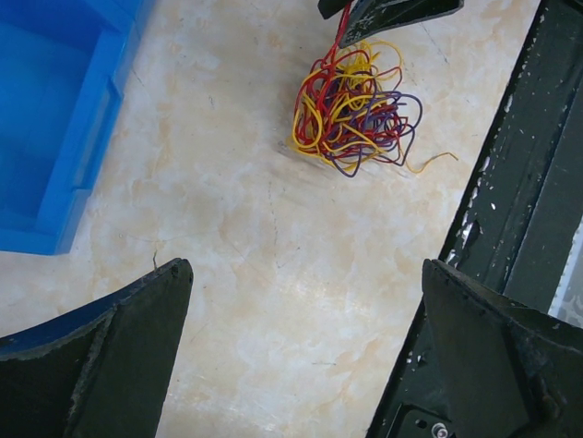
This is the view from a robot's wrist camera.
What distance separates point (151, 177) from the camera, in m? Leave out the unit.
0.30
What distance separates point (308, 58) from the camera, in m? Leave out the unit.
0.33
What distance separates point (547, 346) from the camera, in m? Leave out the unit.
0.07
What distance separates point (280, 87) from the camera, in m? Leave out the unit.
0.32
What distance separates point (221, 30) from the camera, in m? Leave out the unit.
0.31
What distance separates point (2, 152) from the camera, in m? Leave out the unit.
0.28
